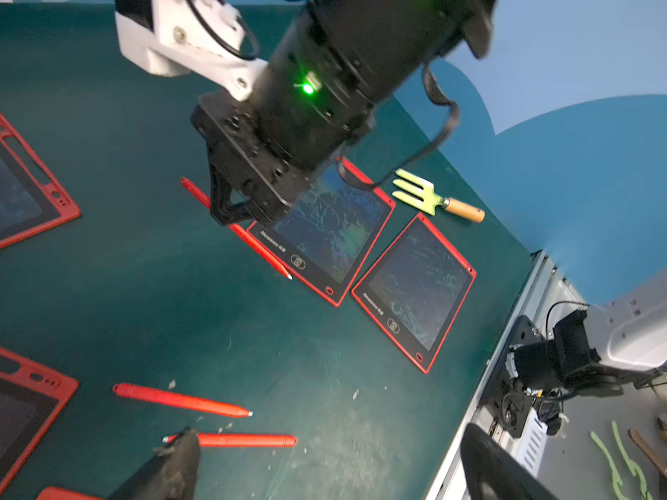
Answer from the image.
Prompt: At what distance from the camera does the spot at (107,111) appear, in centimeters?
Response: 32.9 cm

Prompt: Order the spot at (12,342) and the spot at (607,405) by distance to the camera: which is closest?
Response: the spot at (12,342)

Prompt: Determine the distance from the spot at (425,464) to the spot at (380,397). I need it in centimeters.
Response: 8.4 cm

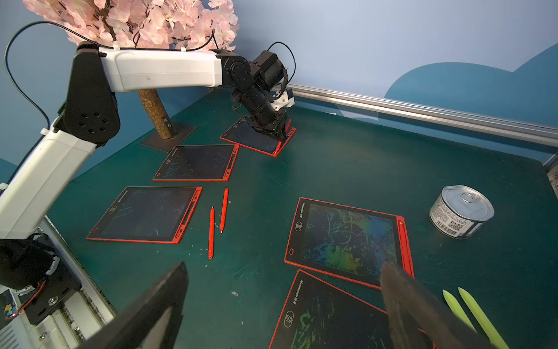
Prompt: At what distance from the camera does the spot at (339,28) appear, in centimeters?
Response: 56.8 cm

Prompt: Order the spot at (123,42) and the spot at (476,213) by distance to the camera: which is closest?
Response: the spot at (476,213)

Prompt: Determine the distance from the spot at (484,101) to the spot at (209,243). I need it in centimeters.
Response: 74.3 cm

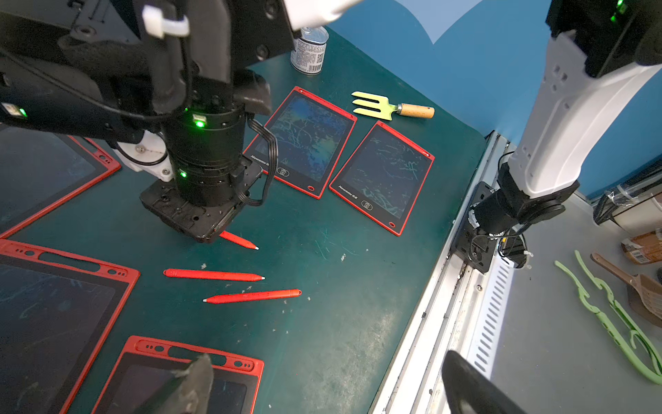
Prompt: At what distance from the camera does the spot at (304,256) appear, in centimeters?
Response: 32.6 cm

Prompt: Order the spot at (428,91) and the spot at (194,192) by distance to the camera: which is closest?
Response: the spot at (194,192)

Prompt: Determine the distance from the spot at (283,125) to the spot at (344,36). I need it in centimeters.
Response: 37.9 cm

